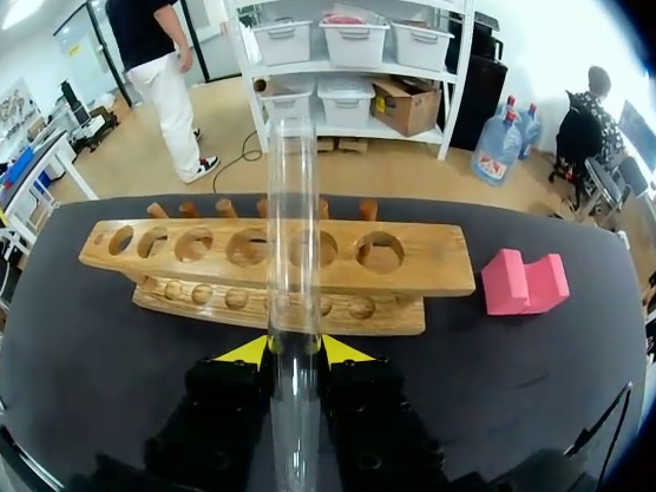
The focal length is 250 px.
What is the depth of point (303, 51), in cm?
94.5
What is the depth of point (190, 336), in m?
0.18
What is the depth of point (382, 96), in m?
1.17
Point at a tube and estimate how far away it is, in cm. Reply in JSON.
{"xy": [292, 182], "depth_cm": 10.7}
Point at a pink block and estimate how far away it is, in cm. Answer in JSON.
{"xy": [504, 279], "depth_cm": 14.1}
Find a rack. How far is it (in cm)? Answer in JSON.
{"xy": [253, 70], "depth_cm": 103.7}
